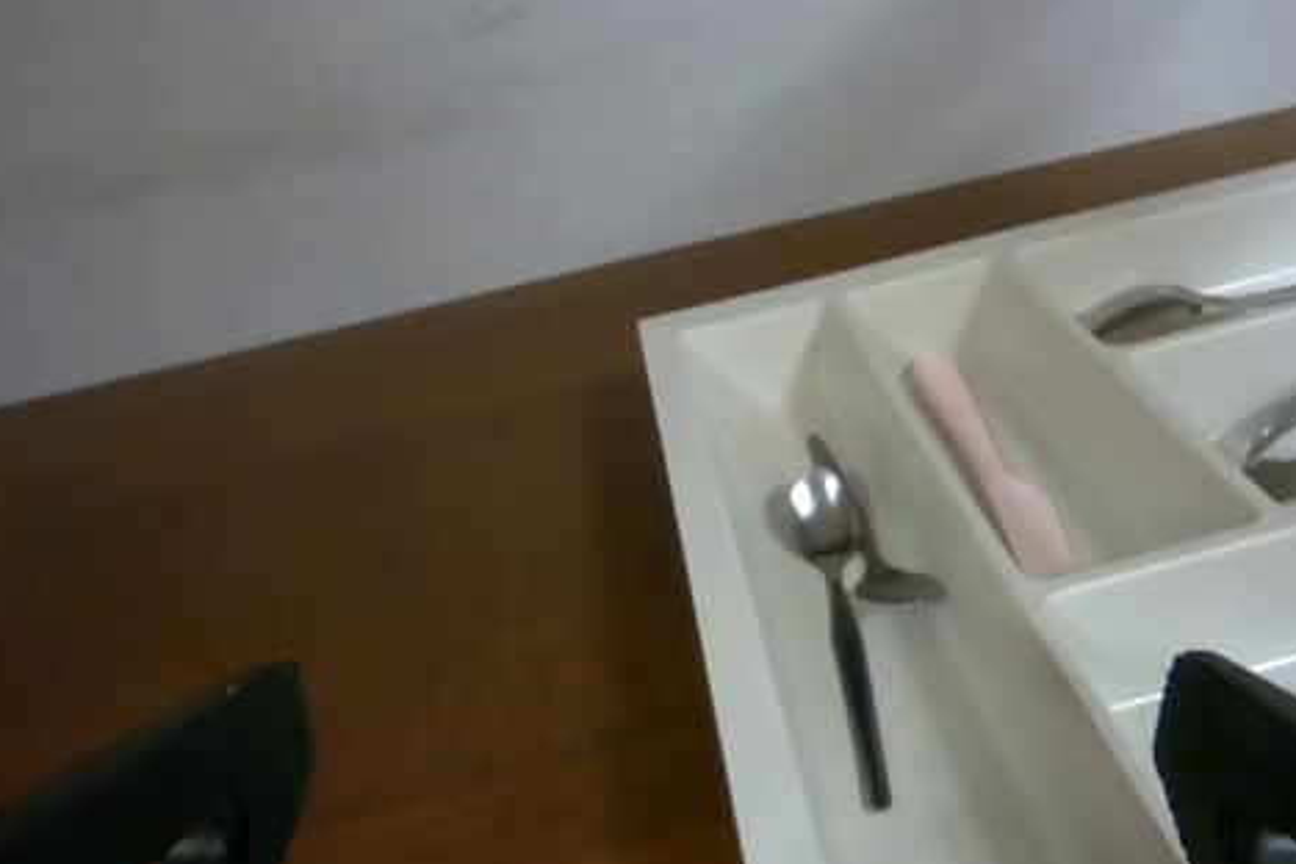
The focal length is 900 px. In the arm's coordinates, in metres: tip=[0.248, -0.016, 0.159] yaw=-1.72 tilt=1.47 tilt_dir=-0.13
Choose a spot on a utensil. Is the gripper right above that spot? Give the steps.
Utensil: pixel (826, 533)
Going straight down, the gripper lands: below the picture
Error right in the picture ≈ 0.008 m
Error up in the picture ≈ 0.200 m
Picture right, in the arm's axes = (cos(yaw), sin(yaw)) = (cos(-1.72), sin(-1.72)) = (-0.149, -0.989)
Picture up, in the arm's axes = (-sin(yaw), cos(yaw)) = (0.989, -0.149)
Move = error right · picture right + error up · picture up = 0.008 · (-0.149, -0.989) + 0.200 · (0.989, -0.149) = (0.197, -0.038) m
New position = tip + move = (0.248, -0.016) + (0.197, -0.038) = (0.445, -0.054) m
Distance to move = √(0.197² + (-0.038)²) = 0.201 m
Lined up (within 0.02 m)? 0.201 ≥ 0.02, so no
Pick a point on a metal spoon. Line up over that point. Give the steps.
Metal spoon: pixel (1153, 311)
Going straight down, the gripper lands: below the picture
Error right in the picture ≈ 0.179 m
Error up in the picture ≈ 0.329 m
Picture right, in the arm's axes = (cos(yaw), sin(yaw)) = (cos(-1.72), sin(-1.72)) = (-0.149, -0.989)
Picture up, in the arm's axes = (-sin(yaw), cos(yaw)) = (0.989, -0.149)
Move = error right · picture right + error up · picture up = 0.179 · (-0.149, -0.989) + 0.329 · (0.989, -0.149) = (0.299, -0.226) m
New position = tip + move = (0.248, -0.016) + (0.299, -0.226) = (0.547, -0.242) m
Distance to move = √(0.299² + (-0.226)²) = 0.375 m
Lined up before moving (within 0.02 m)? 0.375 ≥ 0.02, so no
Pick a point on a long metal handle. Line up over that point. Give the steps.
Long metal handle: pixel (843, 630)
Going straight down, the gripper lands: below the picture
Error right in the picture ≈ 0.010 m
Error up in the picture ≈ 0.161 m
Picture right, in the arm's axes = (cos(yaw), sin(yaw)) = (cos(-1.72), sin(-1.72)) = (-0.149, -0.989)
Picture up, in the arm's axes = (-sin(yaw), cos(yaw)) = (0.989, -0.149)
Move = error right · picture right + error up · picture up = 0.010 · (-0.149, -0.989) + 0.161 · (0.989, -0.149) = (0.158, -0.034) m
New position = tip + move = (0.248, -0.016) + (0.158, -0.034) = (0.406, -0.050) m
Distance to move = √(0.158² + (-0.034)²) = 0.162 m
Lined up before moving (within 0.02 m)? 0.162 ≥ 0.02, so no
